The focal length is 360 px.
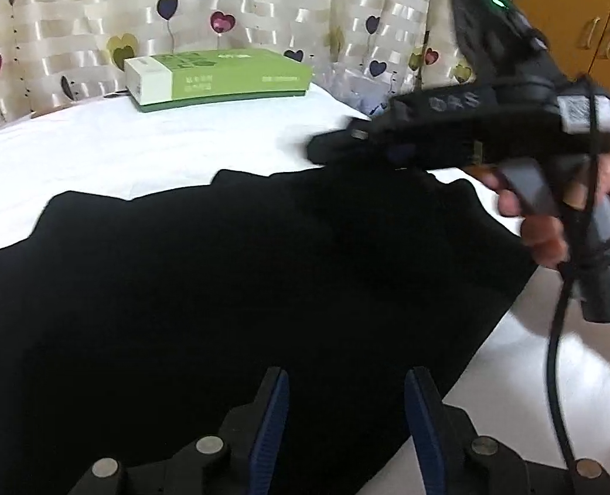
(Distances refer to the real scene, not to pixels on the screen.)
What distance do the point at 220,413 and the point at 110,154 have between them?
259 millimetres

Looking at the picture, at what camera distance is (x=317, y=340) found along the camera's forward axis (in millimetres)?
163

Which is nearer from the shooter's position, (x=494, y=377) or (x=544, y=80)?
(x=544, y=80)

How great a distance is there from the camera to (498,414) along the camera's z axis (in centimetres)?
14.6

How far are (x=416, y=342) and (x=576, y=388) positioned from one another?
11.6 cm

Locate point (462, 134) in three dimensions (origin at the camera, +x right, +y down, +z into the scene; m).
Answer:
(0.068, -0.052, 0.144)

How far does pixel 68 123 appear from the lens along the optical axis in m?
0.34

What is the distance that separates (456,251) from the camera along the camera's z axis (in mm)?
229

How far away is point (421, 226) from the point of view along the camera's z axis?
0.23 m

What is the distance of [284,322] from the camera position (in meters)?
0.17

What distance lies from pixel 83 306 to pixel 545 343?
268 millimetres

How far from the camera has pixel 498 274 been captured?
0.22 metres

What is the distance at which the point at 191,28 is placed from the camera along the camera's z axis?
53.9cm

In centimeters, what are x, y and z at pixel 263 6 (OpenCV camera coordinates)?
(-9.2, -46.5, 57.8)

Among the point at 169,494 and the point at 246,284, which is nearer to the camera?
the point at 169,494

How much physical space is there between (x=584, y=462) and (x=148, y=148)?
0.35 m

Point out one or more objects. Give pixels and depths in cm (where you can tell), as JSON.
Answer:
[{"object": "white-covered table", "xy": [29, 156]}, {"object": "green box", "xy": [216, 77], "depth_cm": 39.7}]

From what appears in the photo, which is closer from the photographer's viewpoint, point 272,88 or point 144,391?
point 144,391
